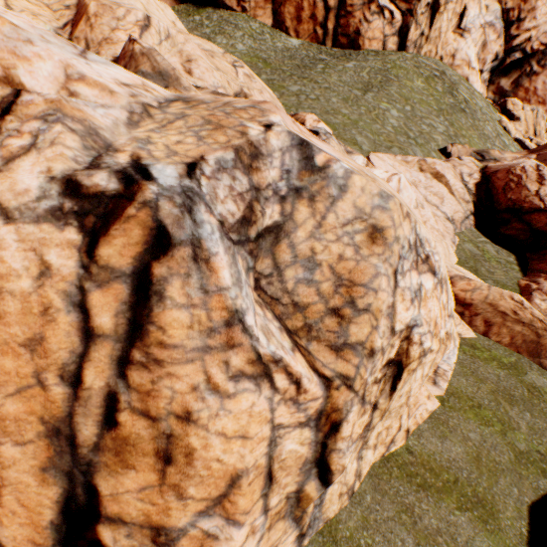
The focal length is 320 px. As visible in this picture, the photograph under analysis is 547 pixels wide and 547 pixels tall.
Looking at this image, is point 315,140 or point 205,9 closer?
point 315,140

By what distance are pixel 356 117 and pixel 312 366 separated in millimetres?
24780

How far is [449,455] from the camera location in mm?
9093

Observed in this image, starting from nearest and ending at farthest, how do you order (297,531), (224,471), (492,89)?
(224,471) < (297,531) < (492,89)

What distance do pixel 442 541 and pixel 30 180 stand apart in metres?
11.2

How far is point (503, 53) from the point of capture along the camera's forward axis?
5036 centimetres

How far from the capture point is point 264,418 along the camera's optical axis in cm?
533

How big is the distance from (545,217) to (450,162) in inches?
266

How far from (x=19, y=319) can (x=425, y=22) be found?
2033 inches

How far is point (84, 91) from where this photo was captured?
588 centimetres

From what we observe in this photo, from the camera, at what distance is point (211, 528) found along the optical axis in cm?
533

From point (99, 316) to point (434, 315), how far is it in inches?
289

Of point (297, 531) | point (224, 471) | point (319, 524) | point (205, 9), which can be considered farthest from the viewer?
point (205, 9)

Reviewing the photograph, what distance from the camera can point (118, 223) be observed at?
183 inches

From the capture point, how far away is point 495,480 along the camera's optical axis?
8.82 metres

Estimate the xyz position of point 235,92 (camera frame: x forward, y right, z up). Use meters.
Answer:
(18.44, -2.22, 10.28)

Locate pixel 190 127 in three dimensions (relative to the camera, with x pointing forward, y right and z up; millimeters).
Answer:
(6011, -1570, 2729)

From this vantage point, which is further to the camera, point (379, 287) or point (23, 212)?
point (379, 287)

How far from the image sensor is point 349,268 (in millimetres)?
6304

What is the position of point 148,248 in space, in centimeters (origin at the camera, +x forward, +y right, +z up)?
(461, -184, 37)

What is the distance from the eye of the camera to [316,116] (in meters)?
24.0

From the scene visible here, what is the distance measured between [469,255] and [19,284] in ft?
67.6
